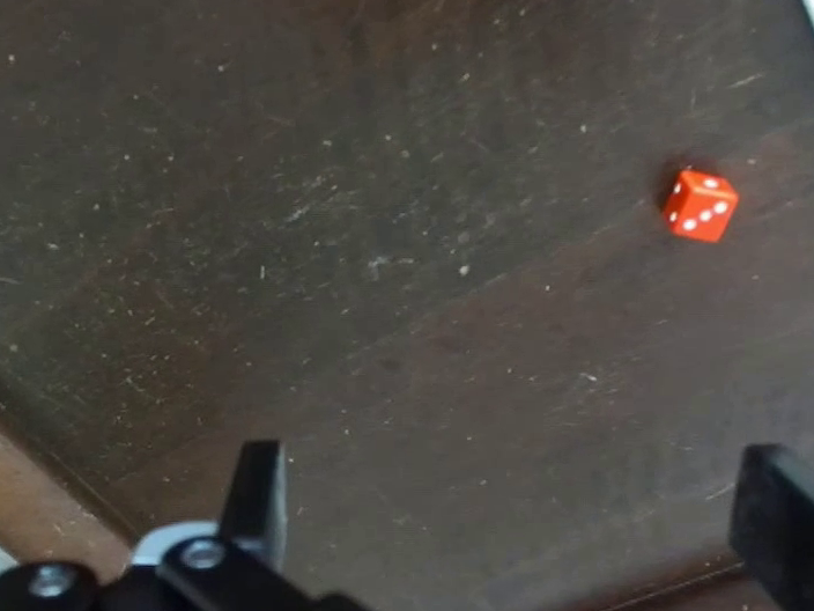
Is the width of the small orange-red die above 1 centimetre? yes
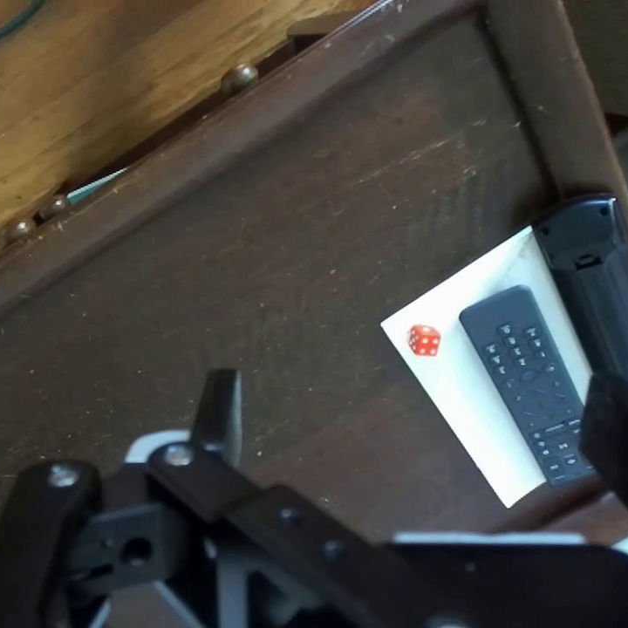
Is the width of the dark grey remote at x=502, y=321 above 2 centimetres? yes
